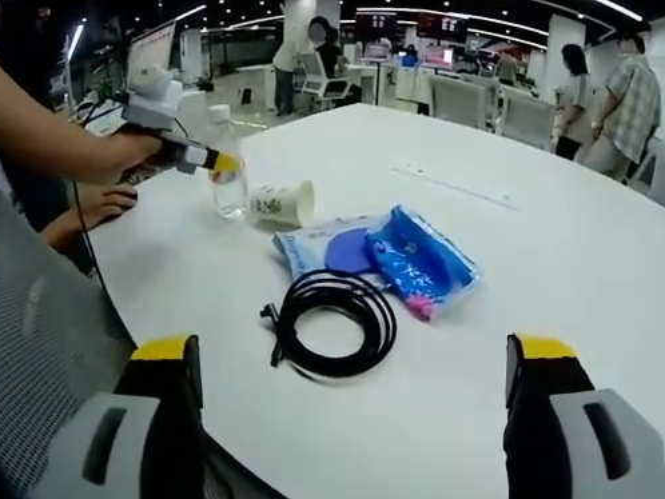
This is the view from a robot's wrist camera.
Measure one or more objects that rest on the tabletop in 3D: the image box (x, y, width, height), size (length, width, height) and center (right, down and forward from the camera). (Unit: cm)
1. coiled black cable: [260, 270, 137, 108]; [12.6, 11.8, 2.7]; [0.0, 7.5, 27.8] cm

